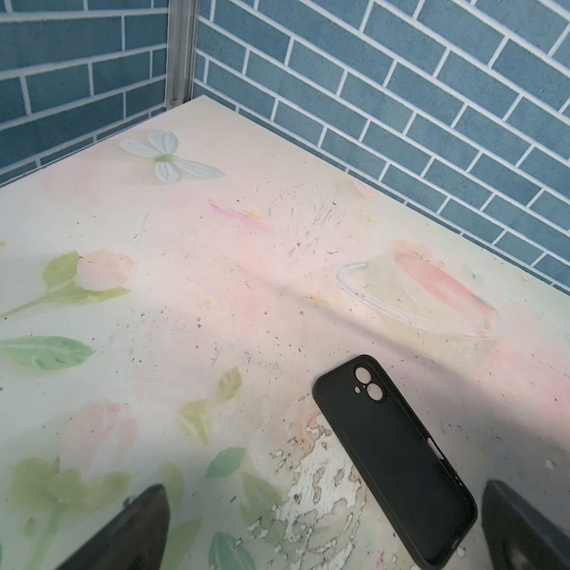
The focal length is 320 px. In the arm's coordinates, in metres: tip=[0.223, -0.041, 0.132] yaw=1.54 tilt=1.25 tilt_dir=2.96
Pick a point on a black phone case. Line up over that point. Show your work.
Black phone case: at (419, 491)
Going straight down, the gripper lands at: (227, 563)
Gap right in the image ≈ 0.142 m
Gap up in the image ≈ 0.047 m
Image right, in the arm's axes = (cos(yaw), sin(yaw)) = (cos(1.54), sin(1.54)) = (0.031, 1.000)
Image up, in the arm's axes = (-sin(yaw), cos(yaw)) = (-1.000, 0.031)
Move = gap right × image right + gap up × image up = 0.142 × (0.031, 1.000) + 0.047 × (-1.000, 0.031) = (-0.043, 0.143) m
New position = tip + move = (0.223, -0.041) + (-0.043, 0.143) = (0.180, 0.102) m
Distance to move = √((-0.043)² + 0.143²) = 0.149 m
Lined up to begin with (within 0.02 m)? 0.149 ≥ 0.02, so no
